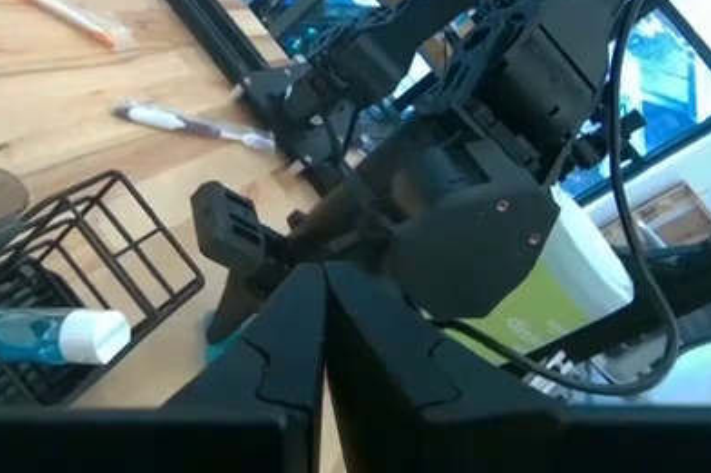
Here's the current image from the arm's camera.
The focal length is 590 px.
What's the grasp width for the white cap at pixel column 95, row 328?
~1.1 inches.
